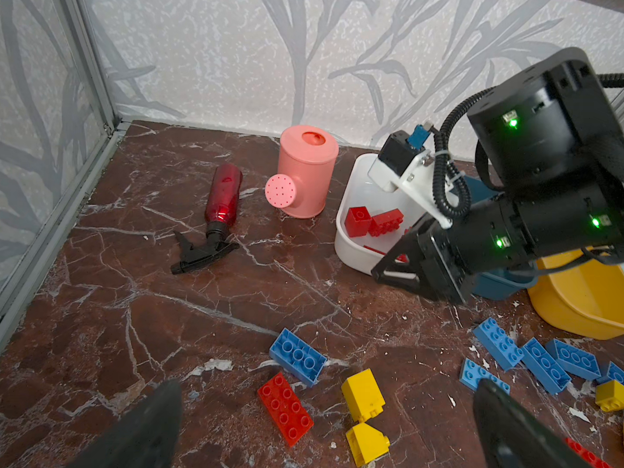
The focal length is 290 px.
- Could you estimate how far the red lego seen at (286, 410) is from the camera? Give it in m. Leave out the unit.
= 0.318
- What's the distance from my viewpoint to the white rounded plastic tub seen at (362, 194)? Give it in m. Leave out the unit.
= 0.594
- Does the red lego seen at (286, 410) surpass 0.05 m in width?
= No.
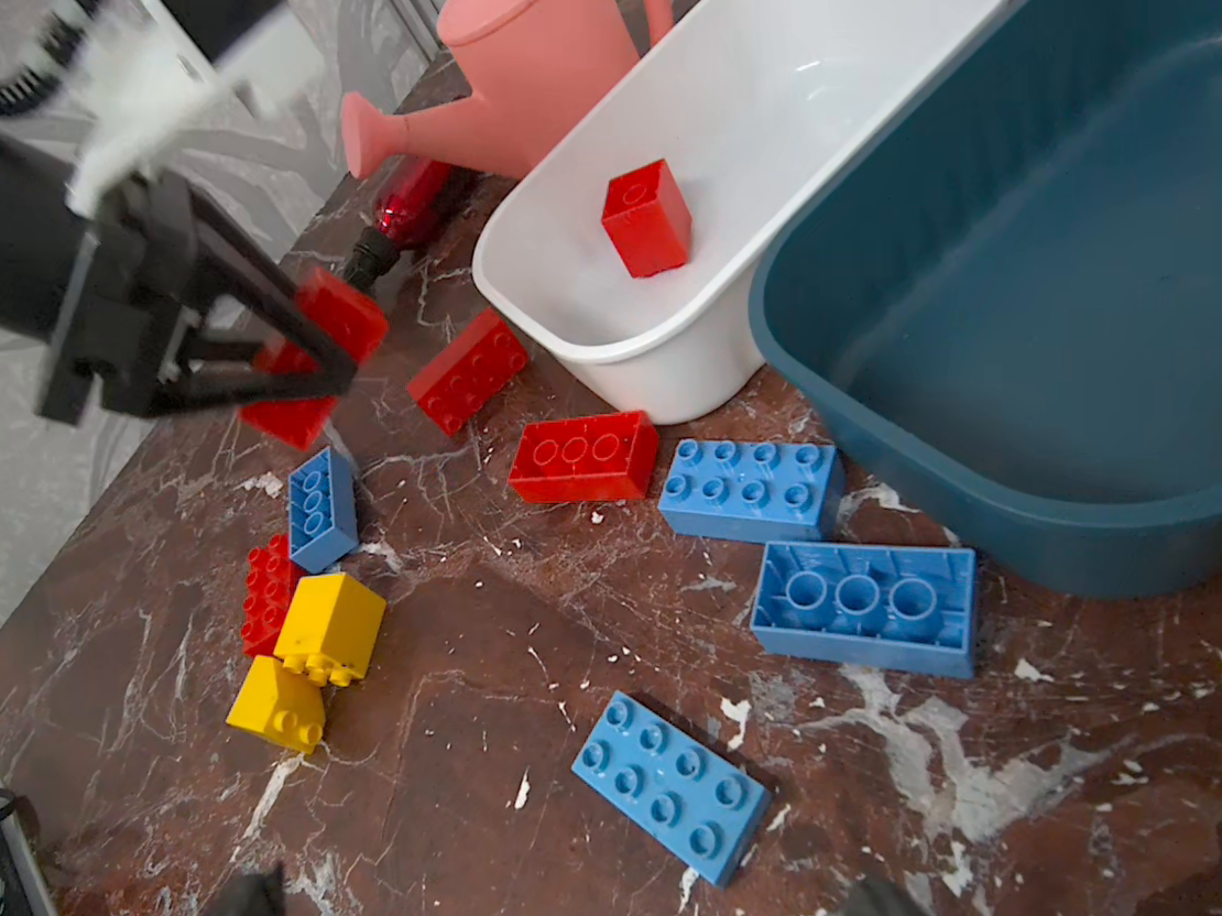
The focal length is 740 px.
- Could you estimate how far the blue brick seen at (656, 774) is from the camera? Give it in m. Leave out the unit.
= 0.251
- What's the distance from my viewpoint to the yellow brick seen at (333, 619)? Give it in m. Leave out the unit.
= 0.346
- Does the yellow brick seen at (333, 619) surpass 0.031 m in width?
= Yes.
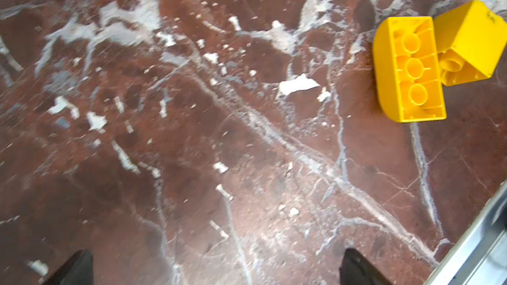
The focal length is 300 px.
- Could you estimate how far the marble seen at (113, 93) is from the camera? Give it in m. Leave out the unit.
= 0.187
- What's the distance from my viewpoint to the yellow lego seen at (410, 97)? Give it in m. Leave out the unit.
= 0.191
